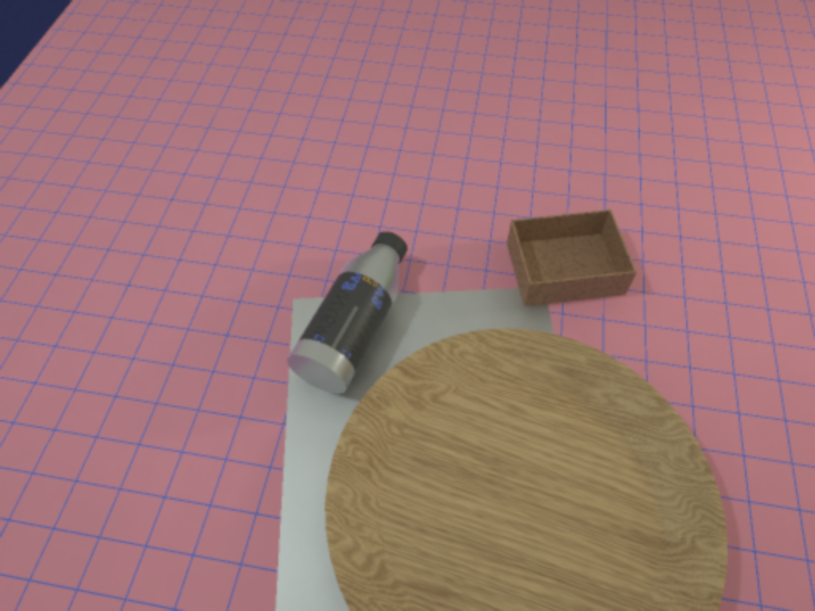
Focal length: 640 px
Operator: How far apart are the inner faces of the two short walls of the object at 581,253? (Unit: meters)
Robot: 0.089 metres
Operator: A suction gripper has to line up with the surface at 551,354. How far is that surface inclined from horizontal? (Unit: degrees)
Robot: 29 degrees
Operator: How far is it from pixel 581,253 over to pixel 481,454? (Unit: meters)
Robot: 0.220 metres
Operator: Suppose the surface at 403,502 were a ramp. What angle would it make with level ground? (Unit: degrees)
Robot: 0 degrees
